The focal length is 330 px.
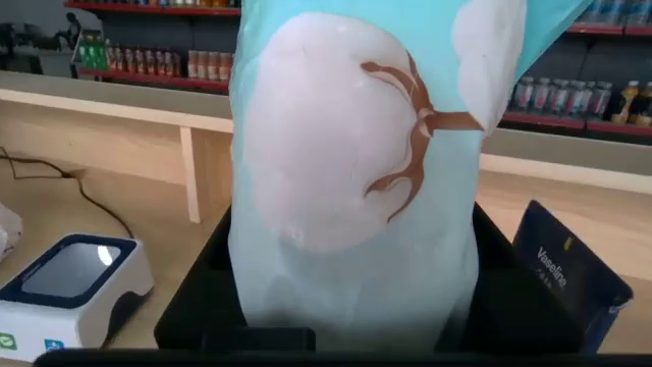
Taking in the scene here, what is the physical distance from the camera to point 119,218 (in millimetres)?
519

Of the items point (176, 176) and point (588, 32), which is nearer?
point (176, 176)

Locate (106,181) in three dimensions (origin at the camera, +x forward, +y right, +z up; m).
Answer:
(0.629, -0.414, 0.006)

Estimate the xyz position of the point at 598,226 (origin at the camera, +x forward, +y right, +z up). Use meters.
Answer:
(0.436, 0.353, -0.054)

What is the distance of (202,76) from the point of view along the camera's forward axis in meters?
2.047

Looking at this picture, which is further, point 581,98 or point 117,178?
point 581,98

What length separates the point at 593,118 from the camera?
1.504 m

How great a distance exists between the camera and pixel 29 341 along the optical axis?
288 mm

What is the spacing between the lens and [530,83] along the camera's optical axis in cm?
154.2

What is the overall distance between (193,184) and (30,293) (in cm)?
22.9

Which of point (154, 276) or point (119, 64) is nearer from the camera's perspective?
point (154, 276)

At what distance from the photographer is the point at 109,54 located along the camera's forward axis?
2.022 meters

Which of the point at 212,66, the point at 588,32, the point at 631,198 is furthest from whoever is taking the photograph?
the point at 212,66

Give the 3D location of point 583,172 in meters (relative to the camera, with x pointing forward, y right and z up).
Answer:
(0.342, 0.262, 0.013)

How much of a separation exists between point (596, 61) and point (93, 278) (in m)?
2.040

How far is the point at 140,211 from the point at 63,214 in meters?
0.111

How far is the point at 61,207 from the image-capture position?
54.1cm

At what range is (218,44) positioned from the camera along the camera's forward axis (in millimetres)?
2106

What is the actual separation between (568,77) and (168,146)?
1826 mm

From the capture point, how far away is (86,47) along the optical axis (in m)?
1.952

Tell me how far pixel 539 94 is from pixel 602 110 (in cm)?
27.5

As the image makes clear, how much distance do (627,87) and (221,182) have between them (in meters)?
1.753

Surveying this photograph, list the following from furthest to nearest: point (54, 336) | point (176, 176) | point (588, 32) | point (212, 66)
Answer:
point (212, 66) > point (588, 32) > point (176, 176) > point (54, 336)
